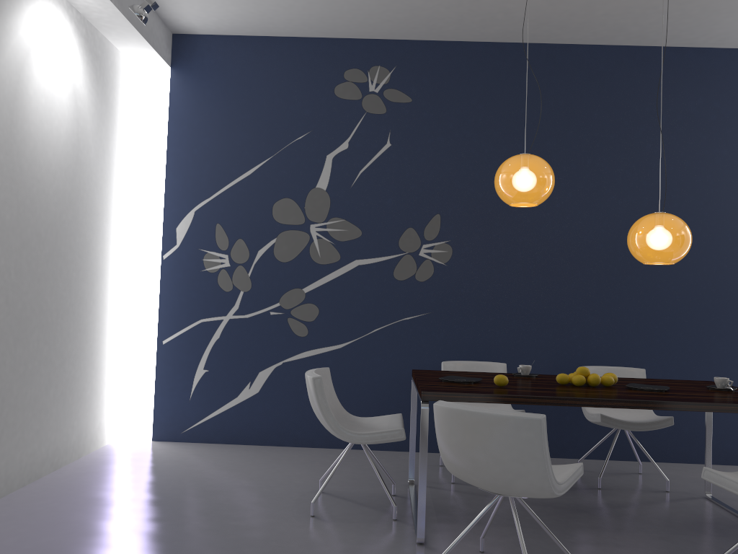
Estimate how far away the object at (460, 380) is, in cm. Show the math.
Edges: (439, 377), (479, 381)
True span ≈ 24.1 cm
Span in the image = √((479 - 439)² + (381 - 377)²) = 40 px
Focal length ≈ 640 px
Distance = focal length × true span / span in the image = 640 × 24.1 / 40 = 385.6 cm
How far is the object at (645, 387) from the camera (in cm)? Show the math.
Edges: (626, 385), (669, 389)
True span ≈ 25.2 cm
Span in the image = √((669 - 626)² + (389 - 385)²) = 43 px
Distance = focal length × true span / span in the image = 640 × 25.2 / 43 = 375.1 cm
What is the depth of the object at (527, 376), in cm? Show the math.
Edges: (512, 374), (537, 376)
True span ≈ 16.8 cm
Span in the image = √((537 - 512)² + (376 - 374)²) = 25 px
Distance = focal length × true span / span in the image = 640 × 16.8 / 25 = 430.1 cm
